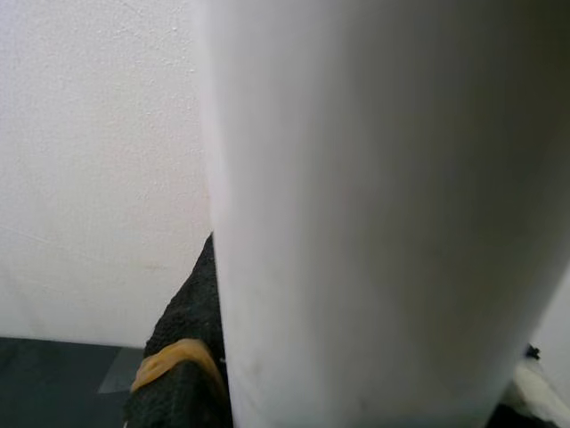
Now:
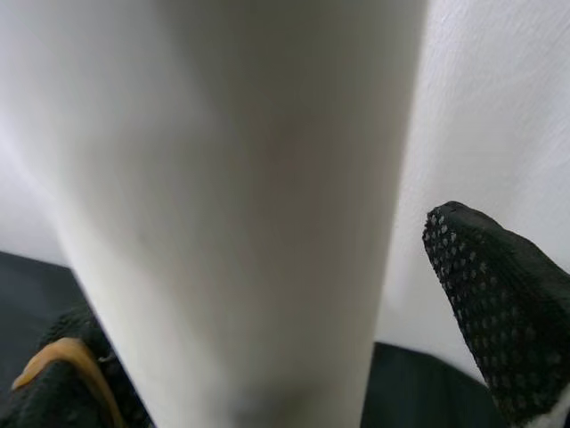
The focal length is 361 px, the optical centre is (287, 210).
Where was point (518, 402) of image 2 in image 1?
on the gripper
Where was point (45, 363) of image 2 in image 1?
on the gripper
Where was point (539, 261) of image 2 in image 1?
on the gripper
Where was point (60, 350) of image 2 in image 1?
on the gripper
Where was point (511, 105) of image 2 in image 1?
hidden
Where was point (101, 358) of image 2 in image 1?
on the gripper
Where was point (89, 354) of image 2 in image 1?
on the gripper
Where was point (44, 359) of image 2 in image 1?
on the gripper
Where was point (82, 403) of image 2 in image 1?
on the gripper
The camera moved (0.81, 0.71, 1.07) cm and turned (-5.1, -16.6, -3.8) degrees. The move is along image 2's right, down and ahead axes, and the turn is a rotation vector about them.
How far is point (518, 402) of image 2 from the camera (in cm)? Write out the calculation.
Match in image 1: it moves with the camera, so can't triangulate
Depth by eye ≈ 6.2 cm
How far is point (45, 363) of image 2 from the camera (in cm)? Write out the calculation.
Match in image 1: it moves with the camera, so can't triangulate
Depth by eye ≈ 6.0 cm
